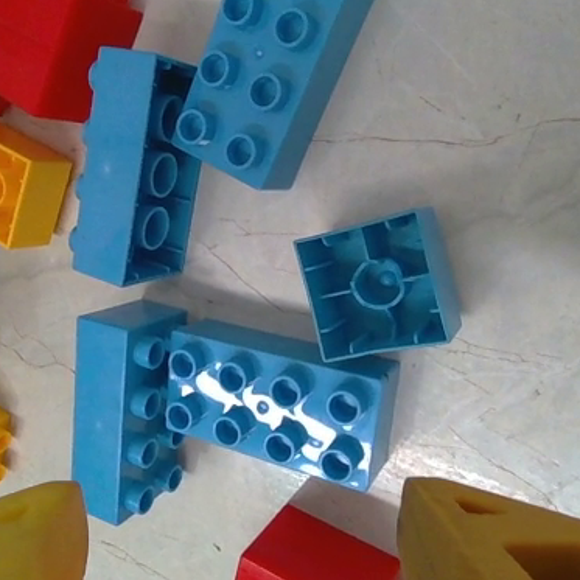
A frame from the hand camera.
- Suppose a robot labels objects in order along a horizontal pass, and the blue square brick located at x=378, y=277 gets an earlier label than the red two-stud brick located at x=53, y=13. Did it start at the left or right? Answer in JSON.
- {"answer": "right"}
- If this photo were printed on thin paper and viewed from the printed side, on which side would the red two-stud brick located at x=53, y=13 be: left or right? Answer in JSON.
- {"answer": "left"}
- Moving the blue square brick located at x=378, y=277 which way, left or right, would make it more off-centre in the picture? Answer in JSON.
- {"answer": "right"}
